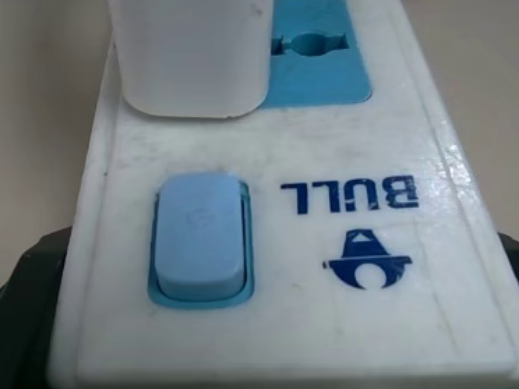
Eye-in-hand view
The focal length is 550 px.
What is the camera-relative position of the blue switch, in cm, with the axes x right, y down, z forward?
(-0.1, 0.9, 6.6)
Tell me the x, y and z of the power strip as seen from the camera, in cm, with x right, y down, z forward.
(1.9, 1.6, 6.2)
